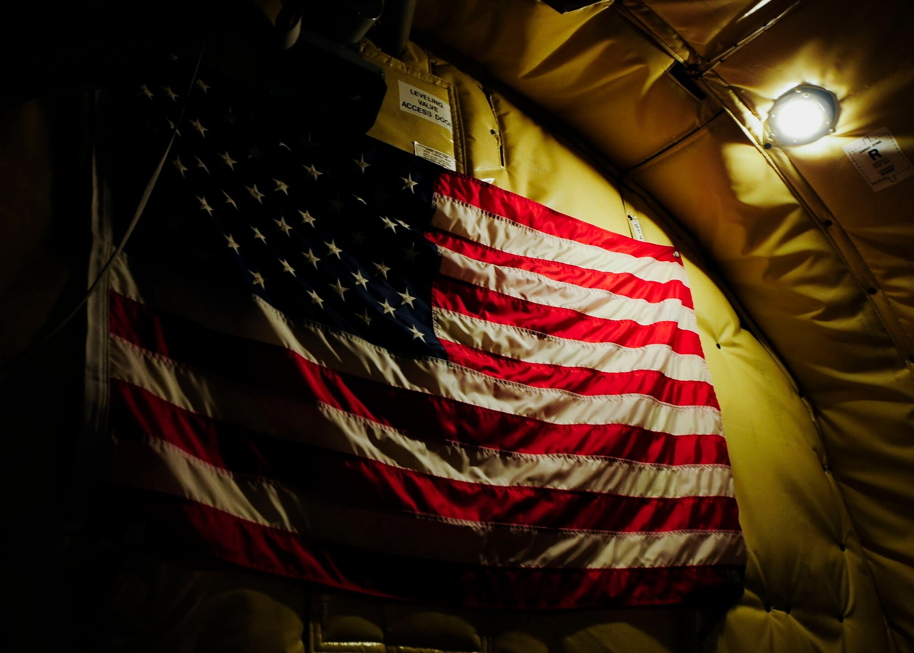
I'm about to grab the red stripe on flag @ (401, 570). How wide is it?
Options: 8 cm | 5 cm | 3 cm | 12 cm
8 cm
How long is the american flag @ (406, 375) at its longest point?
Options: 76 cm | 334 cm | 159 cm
159 cm
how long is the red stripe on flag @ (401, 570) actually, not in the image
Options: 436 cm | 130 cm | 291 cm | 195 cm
130 cm
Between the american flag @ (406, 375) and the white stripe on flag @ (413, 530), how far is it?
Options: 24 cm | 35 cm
35 cm
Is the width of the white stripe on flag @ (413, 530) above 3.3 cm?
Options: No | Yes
Yes
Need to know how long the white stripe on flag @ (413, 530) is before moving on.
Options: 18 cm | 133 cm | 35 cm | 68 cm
133 cm
